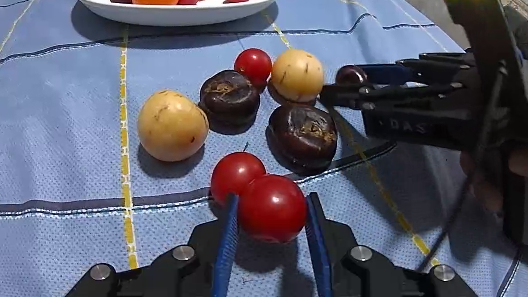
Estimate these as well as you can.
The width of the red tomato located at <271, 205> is 28 mm.
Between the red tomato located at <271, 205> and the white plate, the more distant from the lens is the white plate.
